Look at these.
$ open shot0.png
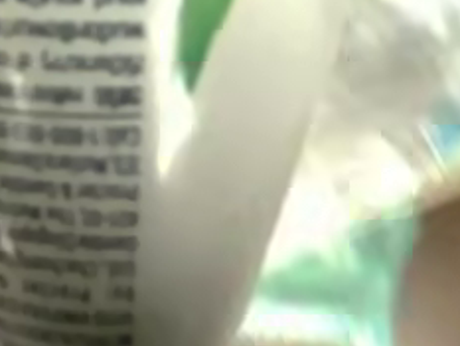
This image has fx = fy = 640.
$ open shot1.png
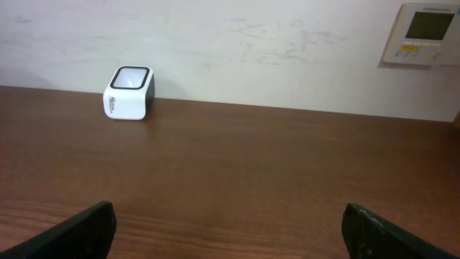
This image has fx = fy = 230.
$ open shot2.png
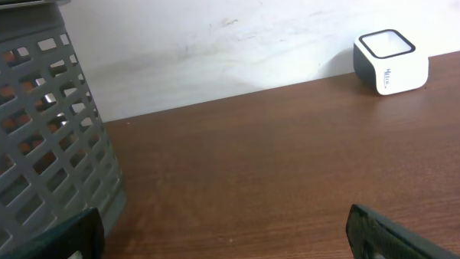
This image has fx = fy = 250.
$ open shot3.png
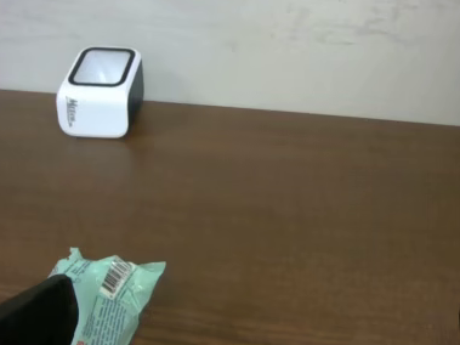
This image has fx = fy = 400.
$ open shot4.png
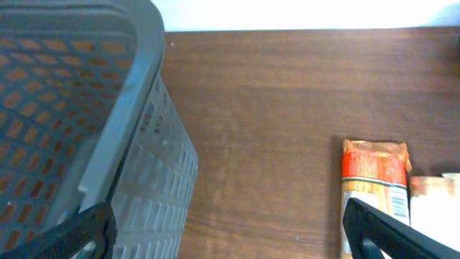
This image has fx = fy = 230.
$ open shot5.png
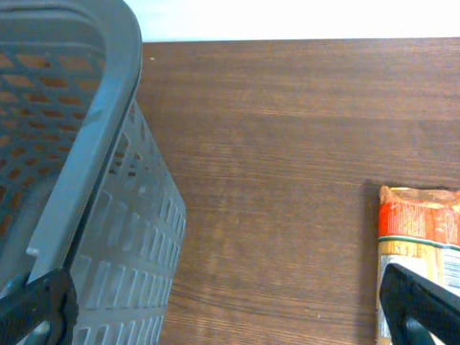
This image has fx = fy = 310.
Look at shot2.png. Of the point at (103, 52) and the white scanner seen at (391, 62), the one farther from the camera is the point at (103, 52).
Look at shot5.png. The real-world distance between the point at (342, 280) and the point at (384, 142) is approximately 19.2 cm.
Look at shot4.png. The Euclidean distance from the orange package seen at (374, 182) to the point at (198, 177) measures 27.2 cm.
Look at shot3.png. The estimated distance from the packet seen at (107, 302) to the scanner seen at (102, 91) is 32.2 cm.
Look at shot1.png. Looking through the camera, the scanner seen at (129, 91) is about 50.2 cm away.
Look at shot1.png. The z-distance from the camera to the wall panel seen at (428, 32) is 51.2 cm.
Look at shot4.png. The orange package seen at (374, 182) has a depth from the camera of 32.6 cm.
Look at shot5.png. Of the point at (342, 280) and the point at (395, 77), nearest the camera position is the point at (342, 280).
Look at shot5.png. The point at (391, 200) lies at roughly 35.7 cm from the camera.
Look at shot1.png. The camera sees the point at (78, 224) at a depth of 7.3 cm.
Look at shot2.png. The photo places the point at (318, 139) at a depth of 40.3 cm.
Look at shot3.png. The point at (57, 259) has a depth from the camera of 35.0 cm.
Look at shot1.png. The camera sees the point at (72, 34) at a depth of 57.9 cm.
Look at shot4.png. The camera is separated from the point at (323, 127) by 40.9 cm.
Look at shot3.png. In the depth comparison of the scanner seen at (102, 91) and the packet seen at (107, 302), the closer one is the packet.
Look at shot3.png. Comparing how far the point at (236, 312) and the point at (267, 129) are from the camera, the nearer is the point at (236, 312).
